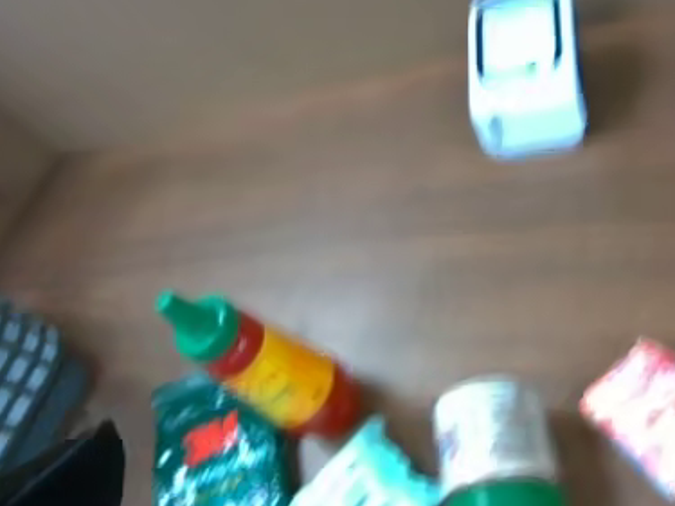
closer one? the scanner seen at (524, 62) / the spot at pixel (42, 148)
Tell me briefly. The scanner seen at (524, 62) is closest.
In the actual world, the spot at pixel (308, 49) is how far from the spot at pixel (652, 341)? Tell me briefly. Close to 49.5 cm.
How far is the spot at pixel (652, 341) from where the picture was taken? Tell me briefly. 35.6 cm from the camera.
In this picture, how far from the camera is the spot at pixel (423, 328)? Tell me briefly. About 45.8 cm.
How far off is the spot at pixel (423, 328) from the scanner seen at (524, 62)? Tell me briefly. About 23.0 cm apart.
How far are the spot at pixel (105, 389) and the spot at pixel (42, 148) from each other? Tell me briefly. Somewhere around 56.9 cm.
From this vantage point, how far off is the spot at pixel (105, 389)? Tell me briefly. The camera is 63.2 cm from the spot at pixel (105, 389).
